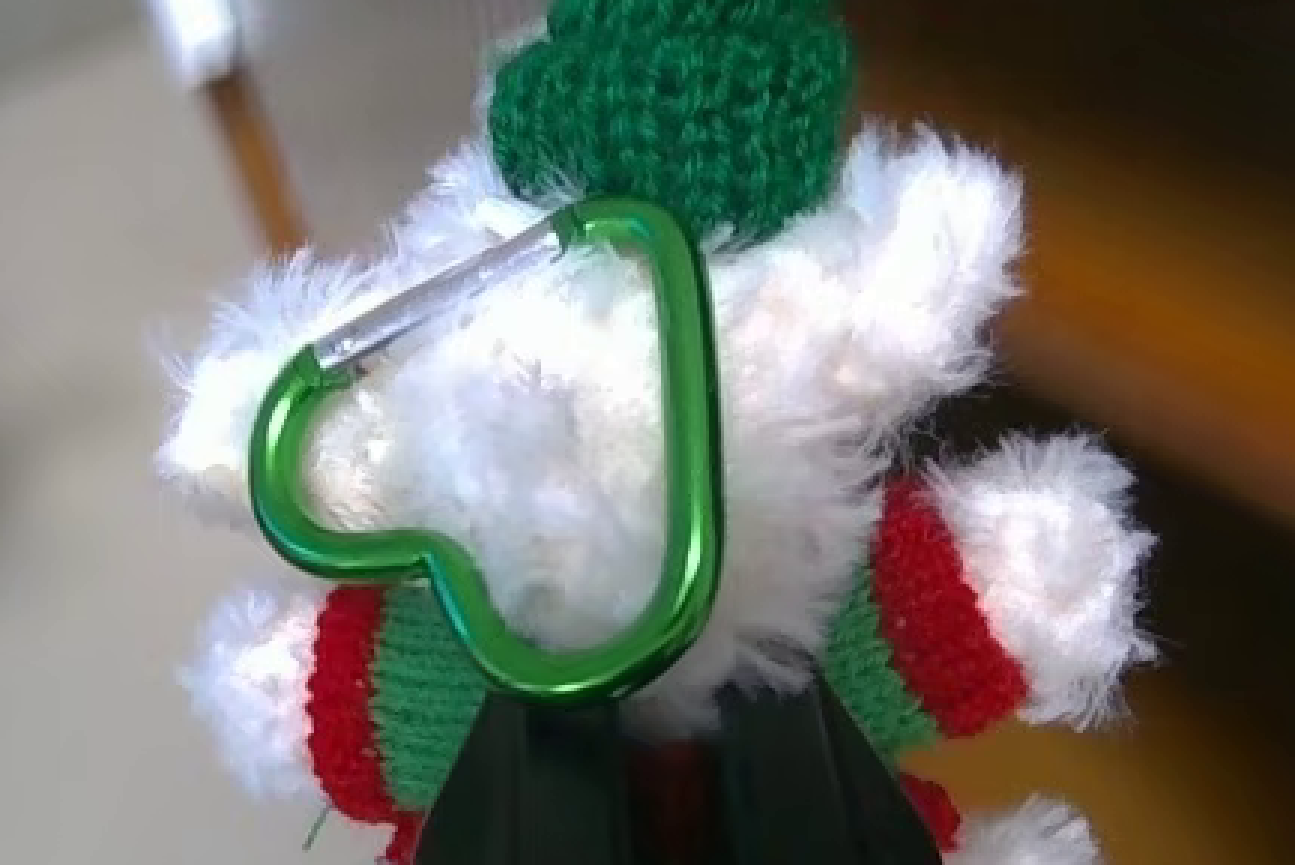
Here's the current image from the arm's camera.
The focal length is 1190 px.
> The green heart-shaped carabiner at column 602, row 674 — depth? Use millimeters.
Roughly 83 millimeters.
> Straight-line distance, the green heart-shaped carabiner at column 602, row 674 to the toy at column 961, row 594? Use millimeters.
Roughly 34 millimeters.
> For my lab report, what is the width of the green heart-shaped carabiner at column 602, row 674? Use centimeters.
Roughly 3.3 centimeters.
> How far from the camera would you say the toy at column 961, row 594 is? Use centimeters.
Roughly 9.7 centimeters.
